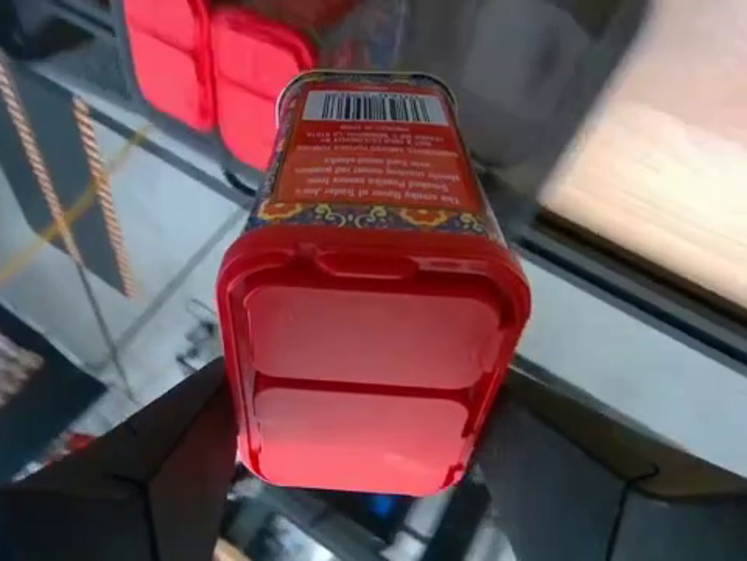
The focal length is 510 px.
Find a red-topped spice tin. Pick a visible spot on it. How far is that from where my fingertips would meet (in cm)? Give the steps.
Where the fingertips would meet: pixel (362, 373), depth ≈ 11.0 cm
Red-topped spice tin: pixel (369, 267), depth ≈ 6.7 cm
Ahead = object depth - fingertip depth = 6.7 - 11.0 = -4.3 cm
Right of the fingertips ≈ -0.3 cm
Down from the fingertips ≈ -2.1 cm
Distance = √(ahead² + right² + down²) = √((-4.3)² + (-0.3)² + (-2.1)²) = 4.8 cm
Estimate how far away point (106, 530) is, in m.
0.050
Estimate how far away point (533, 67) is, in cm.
21.3
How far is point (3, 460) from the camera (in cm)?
369.9
